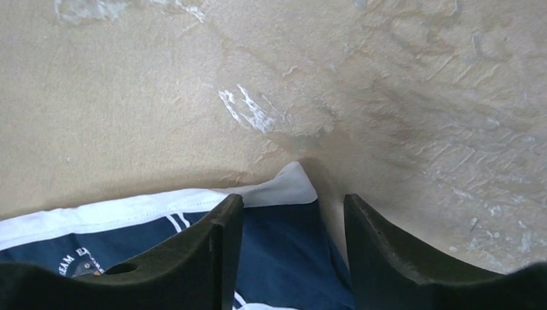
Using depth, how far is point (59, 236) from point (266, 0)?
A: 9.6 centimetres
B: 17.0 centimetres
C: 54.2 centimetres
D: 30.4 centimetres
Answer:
B
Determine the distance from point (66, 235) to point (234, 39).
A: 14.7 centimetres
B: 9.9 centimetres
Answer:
A
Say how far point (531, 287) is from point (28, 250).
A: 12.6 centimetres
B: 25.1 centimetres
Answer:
B
